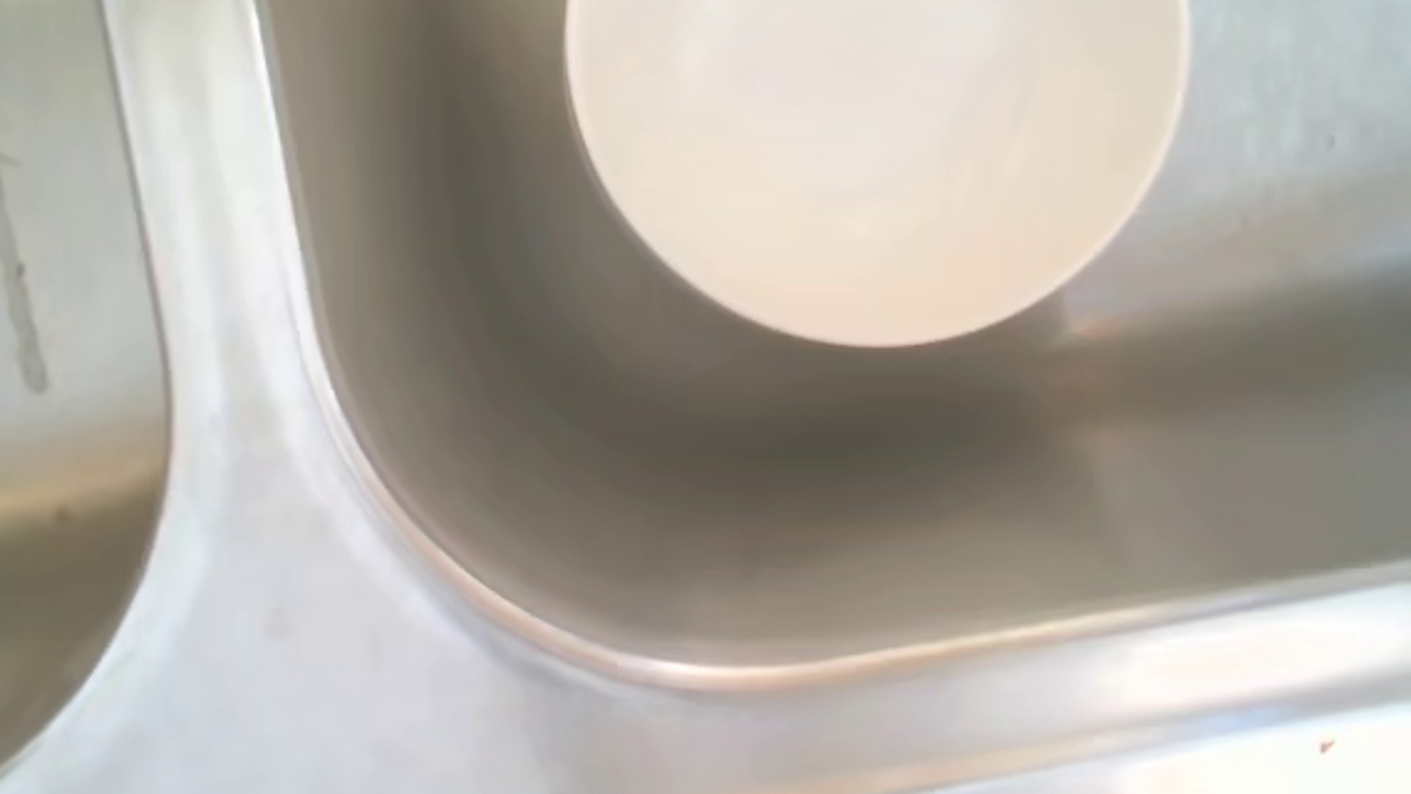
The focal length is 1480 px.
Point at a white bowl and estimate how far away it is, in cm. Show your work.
Pixel: (879, 33)
Edge pixels: (566, 34), (1189, 34)
Size in pixels = 1189 − 566 = 623 px
True size ≈ 15.1 cm
Depth = focal length × true size ÷ size in pixels = 1480 × 15.1 ÷ 623 = 35.9 cm
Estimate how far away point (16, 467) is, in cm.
46.8
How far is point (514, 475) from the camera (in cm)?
35.0
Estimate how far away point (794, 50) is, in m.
0.388
